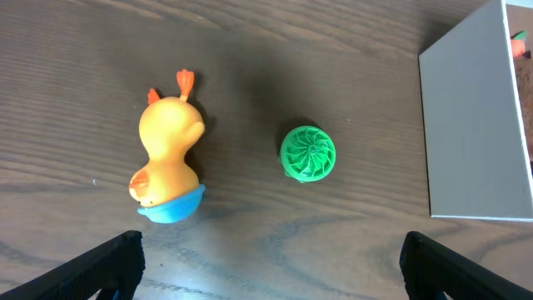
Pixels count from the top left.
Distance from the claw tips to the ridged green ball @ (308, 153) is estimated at 15.5 cm.
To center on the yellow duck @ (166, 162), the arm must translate left.
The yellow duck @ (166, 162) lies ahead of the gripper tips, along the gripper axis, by 11.5 cm.
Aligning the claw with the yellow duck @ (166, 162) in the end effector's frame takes 7.9 cm left and 3.0 cm down.
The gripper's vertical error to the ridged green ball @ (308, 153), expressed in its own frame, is 3.8 cm down.
